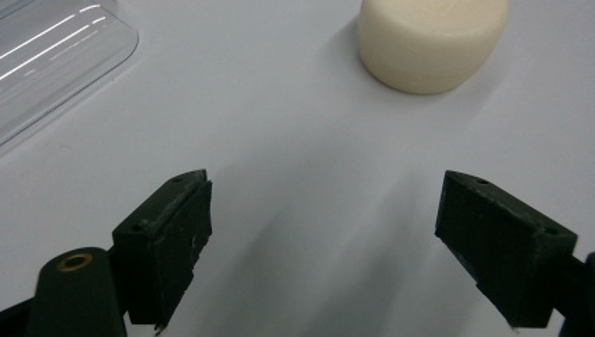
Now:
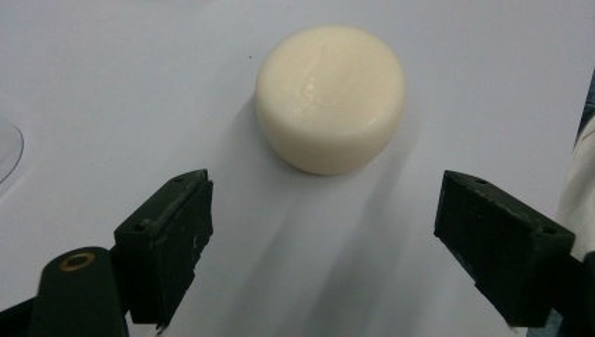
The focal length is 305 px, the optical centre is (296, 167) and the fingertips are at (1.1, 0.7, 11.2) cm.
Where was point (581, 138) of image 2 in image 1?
out of view
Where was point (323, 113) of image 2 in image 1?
[430, 17]
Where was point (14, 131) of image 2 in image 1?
[132, 30]
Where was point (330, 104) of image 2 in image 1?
[439, 11]
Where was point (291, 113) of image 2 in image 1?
[400, 13]
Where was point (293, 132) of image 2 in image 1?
[397, 28]
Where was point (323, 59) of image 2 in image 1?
out of view
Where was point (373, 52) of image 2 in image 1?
out of view
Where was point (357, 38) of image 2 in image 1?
out of view
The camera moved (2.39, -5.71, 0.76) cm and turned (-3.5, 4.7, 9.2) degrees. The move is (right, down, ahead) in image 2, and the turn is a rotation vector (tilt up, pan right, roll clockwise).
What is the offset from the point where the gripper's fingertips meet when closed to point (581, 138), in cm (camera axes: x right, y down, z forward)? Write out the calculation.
Match in image 1: out of view, so can't triangulate
Depth by eye ≈ 15.0 cm
Right of the camera ≈ 14.2 cm
Down from the camera ≈ -1.5 cm
Offset = (right, down, depth) − fingertips = (14.2, -1.5, 15.0) − (1.1, 0.7, 11.2) = (13.1, -2.2, 3.8) cm
If I closed now, would that point be between the fingertips? no
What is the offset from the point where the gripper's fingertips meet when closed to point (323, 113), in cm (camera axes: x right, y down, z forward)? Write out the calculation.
Match in image 1: (430, 17)
Lens distortion: small
With the camera's turn undone = (430, 17) rotated by (3.5, -4.7, -9.2) degrees = (378, -20)
Disparity in y = -20 − 113 = -133 px
Pixels from centre = -20 − 167 = -187 px
Depth = (focal length × move down − pixels from centre × move ahead) / disparity = (305 × (-5.71) − (-187) × 0.76) / (-133) = (-1741.55 − (-142.12)) / (-133) = -1599.43 / (-133) = 12.0 cm
Right of the camera = (x − centre x) × depth / focal length = (323 − 296) × 12.0 / 305 = 1.1 cm
Down from the camera = (y − centre y) × depth / focal length = (113 − 167) × 12.0 / 305 = -2.1 cm
Offset = (right, down, depth) − fingertips = (1.1, -2.1, 12.0) − (1.1, 0.7, 11.2) = (0.0, -2.8, 0.8) cm
If I closed now, would that point be between the fingertips? no
